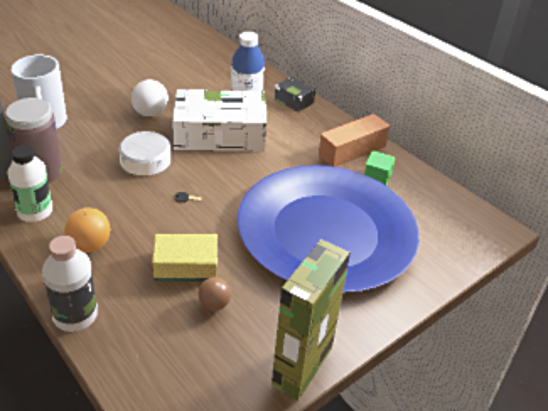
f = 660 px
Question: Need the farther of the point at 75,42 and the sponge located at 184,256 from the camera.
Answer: the point at 75,42

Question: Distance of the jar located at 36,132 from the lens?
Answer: 96.4 centimeters

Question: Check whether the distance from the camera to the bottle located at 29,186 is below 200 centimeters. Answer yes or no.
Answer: yes

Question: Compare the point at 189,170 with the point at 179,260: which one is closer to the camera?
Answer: the point at 179,260

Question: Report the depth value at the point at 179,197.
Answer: 103.5 centimeters

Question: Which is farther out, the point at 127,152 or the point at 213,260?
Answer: the point at 127,152

